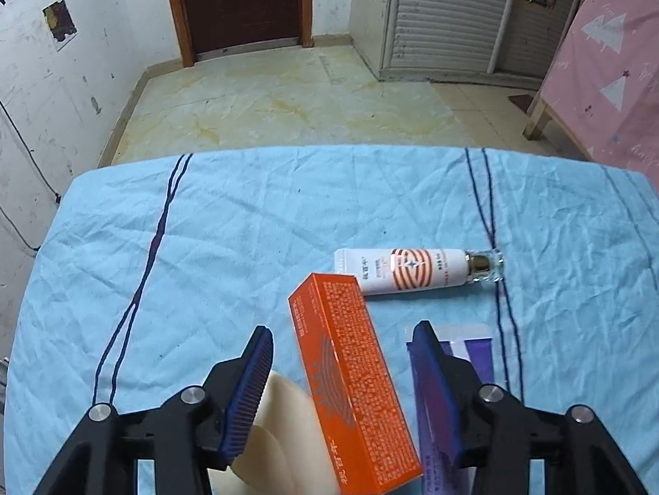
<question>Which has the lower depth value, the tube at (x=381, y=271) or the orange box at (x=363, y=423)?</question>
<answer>The closer one is the orange box.</answer>
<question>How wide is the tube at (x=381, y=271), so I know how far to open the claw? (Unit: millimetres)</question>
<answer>I'd estimate 21 millimetres.</answer>
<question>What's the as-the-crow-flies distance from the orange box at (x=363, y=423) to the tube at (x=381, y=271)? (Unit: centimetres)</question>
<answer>roughly 7.8 centimetres</answer>
